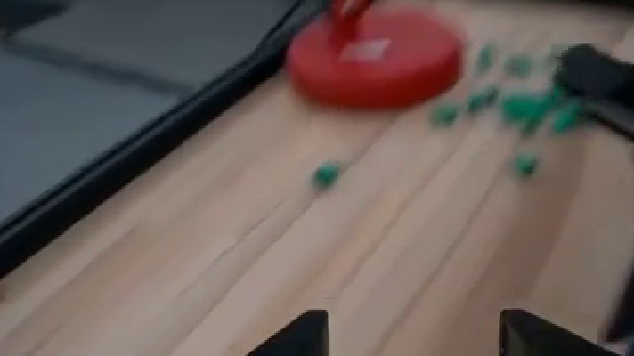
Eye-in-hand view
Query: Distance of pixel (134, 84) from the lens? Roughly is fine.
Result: 2489 mm
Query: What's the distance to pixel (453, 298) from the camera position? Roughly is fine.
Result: 290 mm
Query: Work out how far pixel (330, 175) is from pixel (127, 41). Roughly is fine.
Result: 2699 mm
